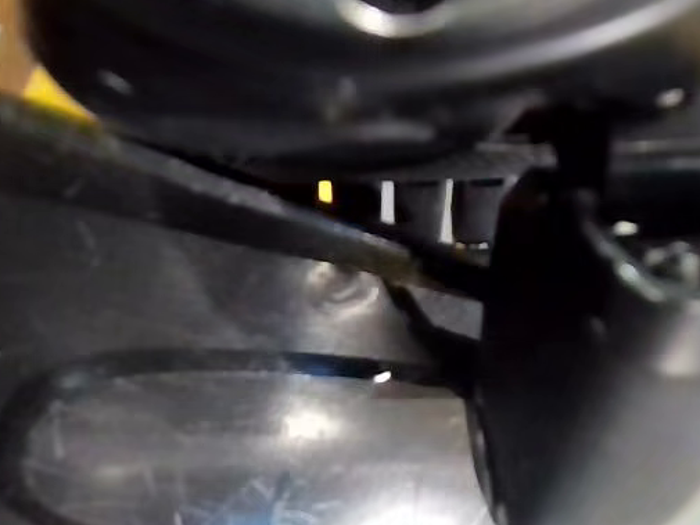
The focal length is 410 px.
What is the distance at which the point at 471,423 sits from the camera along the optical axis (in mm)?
85

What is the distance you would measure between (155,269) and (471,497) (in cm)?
8.5

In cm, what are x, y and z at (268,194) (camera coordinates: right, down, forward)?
(-1.4, -1.1, 7.0)

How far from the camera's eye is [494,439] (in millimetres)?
75

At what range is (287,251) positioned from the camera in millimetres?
71

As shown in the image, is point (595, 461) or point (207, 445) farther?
point (207, 445)

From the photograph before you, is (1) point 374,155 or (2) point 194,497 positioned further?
(2) point 194,497

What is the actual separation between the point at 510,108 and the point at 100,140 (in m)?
0.055

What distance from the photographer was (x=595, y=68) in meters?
0.044

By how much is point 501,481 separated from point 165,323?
66 mm

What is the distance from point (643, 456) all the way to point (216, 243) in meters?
0.071

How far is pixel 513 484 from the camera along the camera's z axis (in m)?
0.071

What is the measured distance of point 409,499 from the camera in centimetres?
9.2

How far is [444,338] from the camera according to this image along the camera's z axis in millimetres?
81

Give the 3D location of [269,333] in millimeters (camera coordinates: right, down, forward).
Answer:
(-14, 13, 74)

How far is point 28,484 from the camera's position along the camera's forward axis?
3.02 inches

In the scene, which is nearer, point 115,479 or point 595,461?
point 595,461

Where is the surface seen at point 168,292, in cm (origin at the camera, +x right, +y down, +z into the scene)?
(-3.0, 0.5, 7.0)

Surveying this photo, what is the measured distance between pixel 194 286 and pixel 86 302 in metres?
0.016

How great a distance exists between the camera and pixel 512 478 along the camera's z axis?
0.233 feet

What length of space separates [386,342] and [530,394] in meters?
0.027
